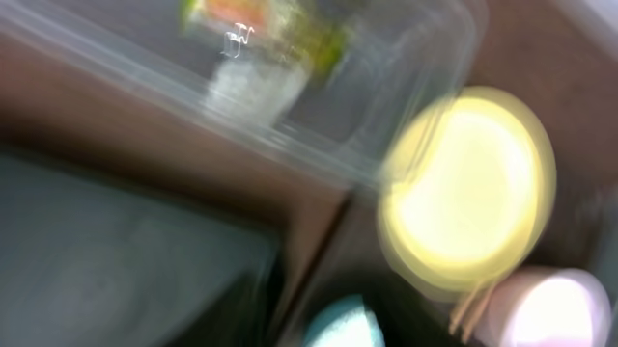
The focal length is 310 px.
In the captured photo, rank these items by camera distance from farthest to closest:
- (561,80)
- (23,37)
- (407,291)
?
1. (561,80)
2. (407,291)
3. (23,37)

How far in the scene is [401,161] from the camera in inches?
11.71

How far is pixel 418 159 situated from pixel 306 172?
0.11m

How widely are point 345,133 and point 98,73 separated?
0.20 metres

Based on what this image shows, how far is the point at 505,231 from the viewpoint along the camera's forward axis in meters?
0.33

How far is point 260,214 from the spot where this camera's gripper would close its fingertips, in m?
0.18

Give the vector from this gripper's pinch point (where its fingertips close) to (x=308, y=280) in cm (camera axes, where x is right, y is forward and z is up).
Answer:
(-0.2, 18.8, -6.2)

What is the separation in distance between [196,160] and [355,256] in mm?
166

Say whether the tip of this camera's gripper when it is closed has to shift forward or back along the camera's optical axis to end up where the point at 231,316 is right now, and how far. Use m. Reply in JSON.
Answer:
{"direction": "back", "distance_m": 0.028}

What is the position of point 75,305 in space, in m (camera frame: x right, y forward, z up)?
(-0.181, 0.238, -0.101)

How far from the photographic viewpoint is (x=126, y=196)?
0.24 m

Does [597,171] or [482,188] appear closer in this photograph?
[482,188]

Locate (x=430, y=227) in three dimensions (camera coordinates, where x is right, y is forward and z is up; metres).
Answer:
(0.118, 0.313, -0.054)

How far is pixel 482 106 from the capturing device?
31.5cm

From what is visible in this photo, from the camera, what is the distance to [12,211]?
22.5 cm

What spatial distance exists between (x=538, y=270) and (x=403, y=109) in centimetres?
23.9

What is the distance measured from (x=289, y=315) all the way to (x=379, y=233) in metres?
0.11

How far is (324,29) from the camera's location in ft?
0.89

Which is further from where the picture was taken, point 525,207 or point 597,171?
point 597,171

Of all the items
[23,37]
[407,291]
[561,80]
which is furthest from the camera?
[561,80]

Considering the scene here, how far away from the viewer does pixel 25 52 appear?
224mm

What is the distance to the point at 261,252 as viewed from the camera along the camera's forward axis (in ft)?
0.89

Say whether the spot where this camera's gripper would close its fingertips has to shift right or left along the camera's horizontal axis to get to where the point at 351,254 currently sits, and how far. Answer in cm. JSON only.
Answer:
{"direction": "right", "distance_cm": 3.9}

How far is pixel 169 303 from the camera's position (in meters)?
0.26

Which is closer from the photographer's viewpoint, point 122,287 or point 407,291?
point 122,287

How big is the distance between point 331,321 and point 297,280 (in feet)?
0.17

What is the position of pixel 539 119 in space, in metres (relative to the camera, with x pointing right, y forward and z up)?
(0.252, 0.343, 0.061)
